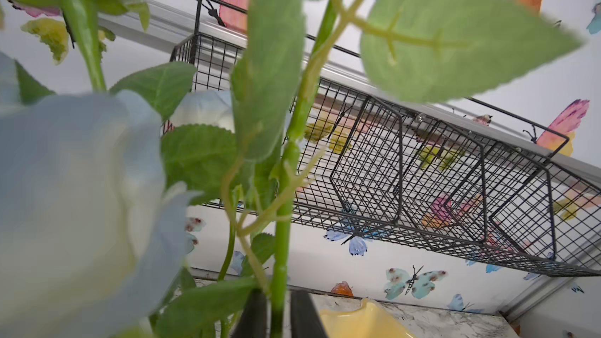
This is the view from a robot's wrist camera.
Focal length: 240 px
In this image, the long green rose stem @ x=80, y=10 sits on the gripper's left.
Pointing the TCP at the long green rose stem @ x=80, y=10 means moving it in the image up.
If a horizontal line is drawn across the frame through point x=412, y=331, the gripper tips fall above it.
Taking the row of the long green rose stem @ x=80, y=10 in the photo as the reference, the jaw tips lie below it.
